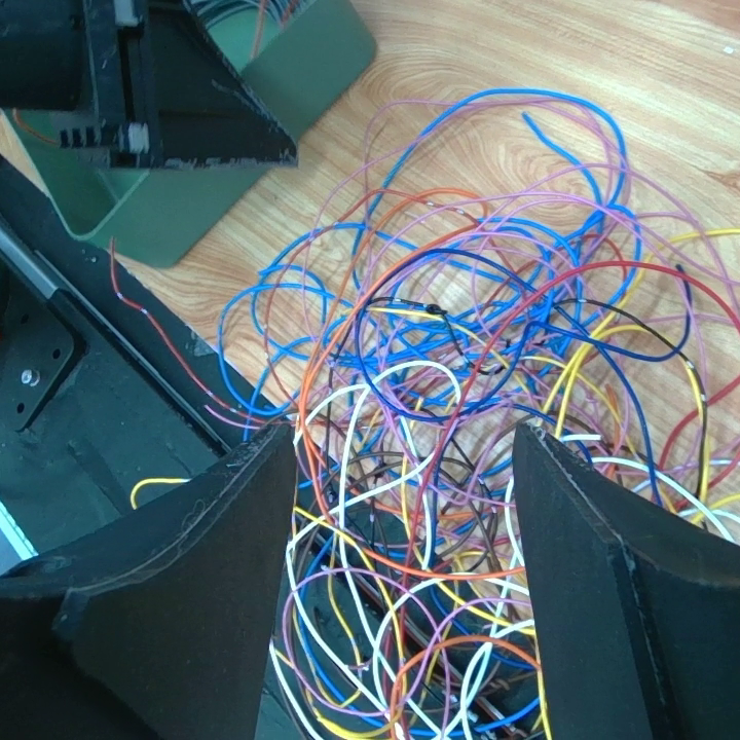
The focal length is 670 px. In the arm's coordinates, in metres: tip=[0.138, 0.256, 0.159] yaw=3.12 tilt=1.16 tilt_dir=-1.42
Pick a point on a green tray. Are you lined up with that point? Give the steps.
Green tray: at (152, 209)
Going straight down, the gripper lands at: (535, 484)
Gap right in the image: about -0.183 m
Gap up in the image: about 0.146 m
Image right, in the arm's axes = (cos(yaw), sin(yaw)) = (cos(3.12), sin(3.12)) = (-1.000, 0.022)
Image up, in the arm's axes = (-sin(yaw), cos(yaw)) = (-0.022, -1.000)
Move = gap right * image right + gap up * image up = -0.183 * (-1.000, 0.022) + 0.146 * (-0.022, -1.000) = (0.180, -0.150) m
Target = tip + move = (0.138, 0.256) + (0.180, -0.150) = (0.318, 0.106) m
Length of the move = sqrt(0.180^2 + (-0.150)^2) = 0.234 m
Lined up (within 0.02 m)? 0.234 >= 0.02, so no
